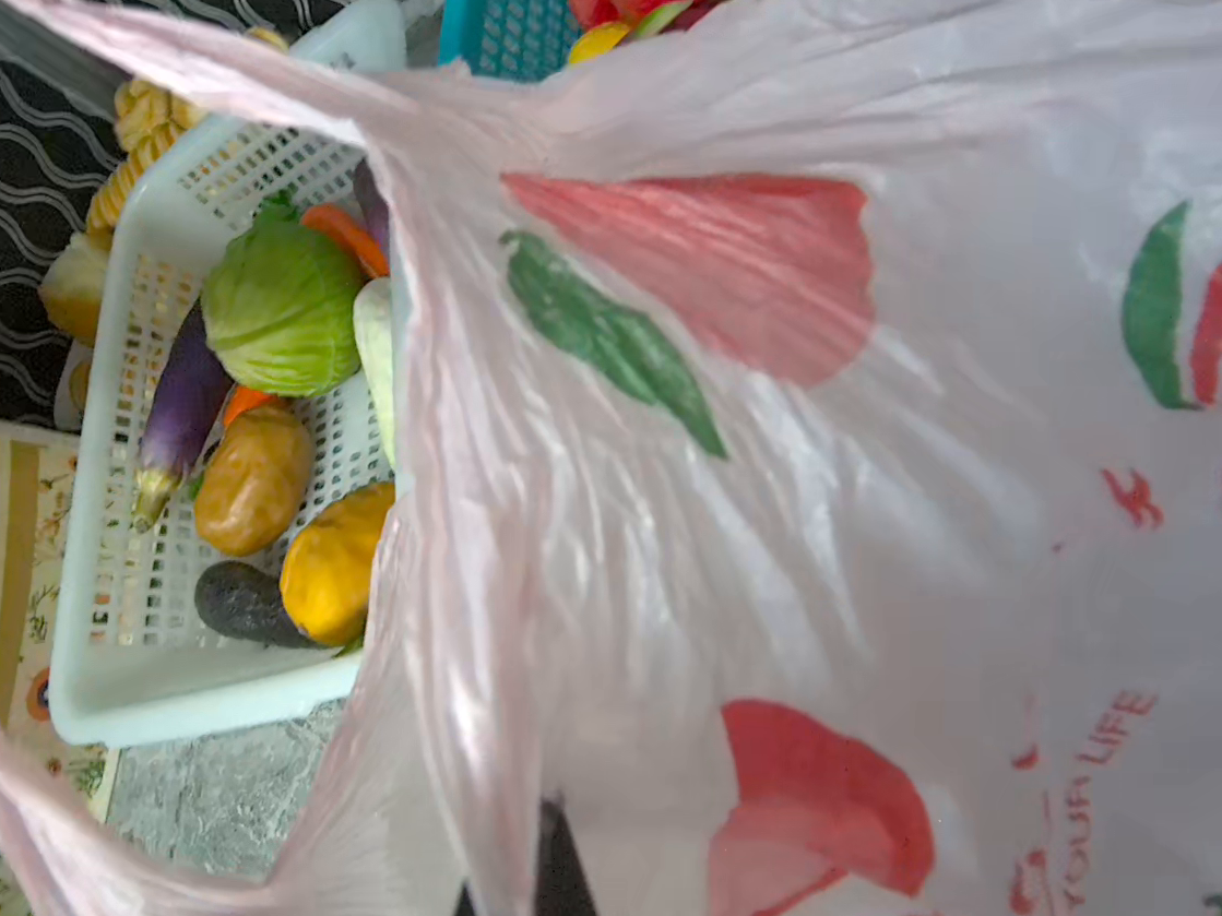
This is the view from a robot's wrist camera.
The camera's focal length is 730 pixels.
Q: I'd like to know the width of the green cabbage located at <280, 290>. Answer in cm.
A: That'd be about 9.9 cm.
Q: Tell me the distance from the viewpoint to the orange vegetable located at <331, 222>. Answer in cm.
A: It's about 47.1 cm away.
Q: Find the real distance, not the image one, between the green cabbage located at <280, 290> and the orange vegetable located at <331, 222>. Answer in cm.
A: Roughly 7.5 cm.
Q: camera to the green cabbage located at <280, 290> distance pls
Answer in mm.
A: About 419 mm.
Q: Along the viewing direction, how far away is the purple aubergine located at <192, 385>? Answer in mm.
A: Roughly 468 mm.
